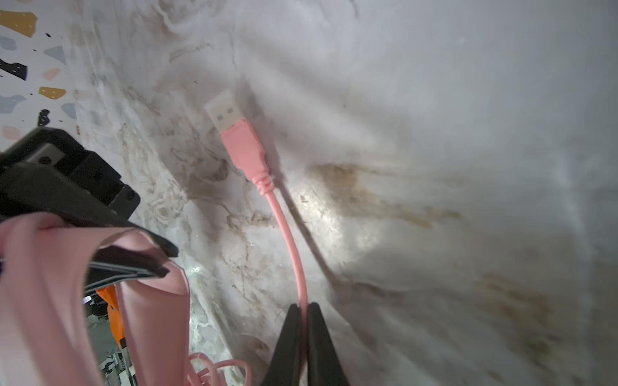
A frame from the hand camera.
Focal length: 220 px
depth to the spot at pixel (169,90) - 16.0 cm.
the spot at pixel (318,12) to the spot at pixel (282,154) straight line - 5.2 cm.
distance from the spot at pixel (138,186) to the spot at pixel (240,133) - 24.2 cm.
